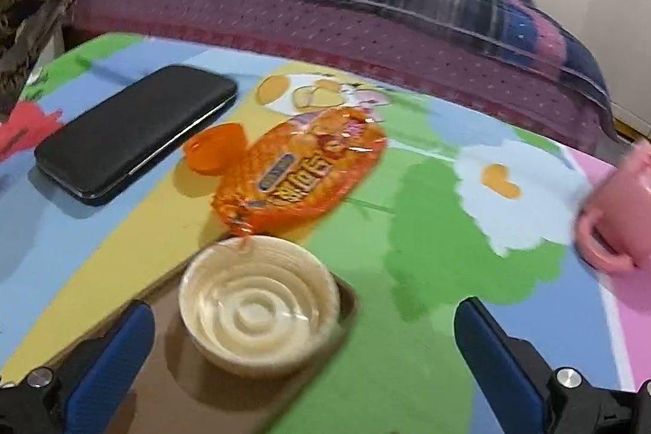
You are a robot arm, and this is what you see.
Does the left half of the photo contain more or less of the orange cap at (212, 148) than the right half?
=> More
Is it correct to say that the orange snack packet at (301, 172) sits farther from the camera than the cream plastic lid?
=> Yes
